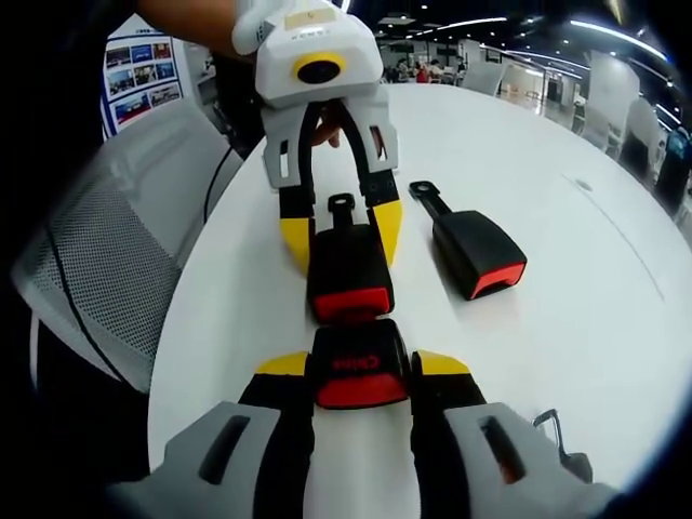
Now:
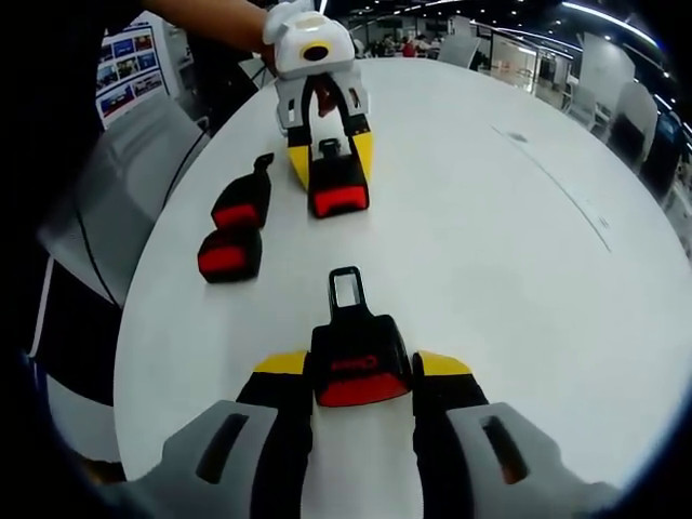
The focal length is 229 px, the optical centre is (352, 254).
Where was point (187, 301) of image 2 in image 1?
hidden
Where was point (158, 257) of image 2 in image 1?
[200, 331]
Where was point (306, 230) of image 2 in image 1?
[453, 316]
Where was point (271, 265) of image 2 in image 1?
hidden
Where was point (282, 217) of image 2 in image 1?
[412, 294]
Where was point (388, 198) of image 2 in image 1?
hidden
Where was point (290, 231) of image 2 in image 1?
[432, 317]
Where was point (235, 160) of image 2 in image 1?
hidden
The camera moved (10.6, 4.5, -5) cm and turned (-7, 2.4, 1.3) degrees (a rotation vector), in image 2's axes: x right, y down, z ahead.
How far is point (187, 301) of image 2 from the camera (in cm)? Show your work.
Same point in image 1: hidden, so can't triangulate
Depth ≈ 16.5 cm
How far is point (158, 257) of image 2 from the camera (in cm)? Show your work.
Same point in image 1: (200, 331)
Lens distortion: too large to triangulate
Depth ≈ 20.5 cm
